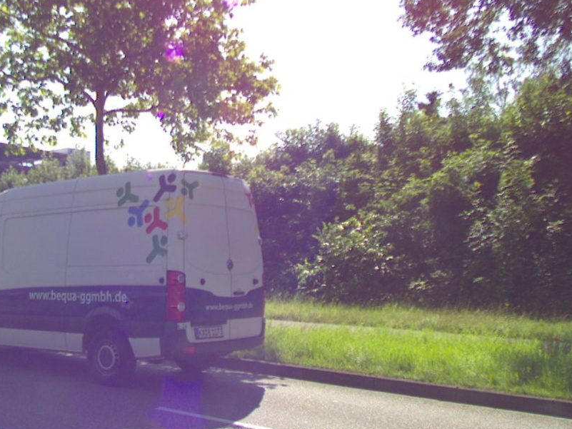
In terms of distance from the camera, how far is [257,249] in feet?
25.7

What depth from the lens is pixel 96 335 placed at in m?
8.49

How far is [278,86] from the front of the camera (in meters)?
14.4

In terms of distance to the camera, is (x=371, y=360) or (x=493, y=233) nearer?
(x=371, y=360)

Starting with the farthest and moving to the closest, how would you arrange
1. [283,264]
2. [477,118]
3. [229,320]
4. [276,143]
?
[276,143]
[477,118]
[283,264]
[229,320]

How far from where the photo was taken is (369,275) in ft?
75.3

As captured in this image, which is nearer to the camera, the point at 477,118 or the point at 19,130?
the point at 19,130

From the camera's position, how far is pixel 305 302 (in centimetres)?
869

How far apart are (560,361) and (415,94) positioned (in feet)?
73.4

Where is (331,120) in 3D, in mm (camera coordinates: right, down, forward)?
(1791, -3844, 31379)

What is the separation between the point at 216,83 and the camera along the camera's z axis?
1447 centimetres

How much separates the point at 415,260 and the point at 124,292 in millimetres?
16462

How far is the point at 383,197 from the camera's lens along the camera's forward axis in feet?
88.8

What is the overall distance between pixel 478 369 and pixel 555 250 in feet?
42.3

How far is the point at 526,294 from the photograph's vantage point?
21435mm

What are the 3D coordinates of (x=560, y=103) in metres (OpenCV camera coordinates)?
(8.94, -3.58, 26.69)

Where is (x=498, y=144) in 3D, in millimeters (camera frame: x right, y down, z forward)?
(7077, -2339, 26931)

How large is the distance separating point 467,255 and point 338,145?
9.76 meters

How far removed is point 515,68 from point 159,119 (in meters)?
8.81

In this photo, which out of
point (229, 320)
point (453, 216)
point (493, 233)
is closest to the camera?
point (229, 320)

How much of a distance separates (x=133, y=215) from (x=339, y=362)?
3.69 metres

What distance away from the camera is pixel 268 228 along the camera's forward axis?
26.4 ft

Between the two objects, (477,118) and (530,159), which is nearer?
(530,159)
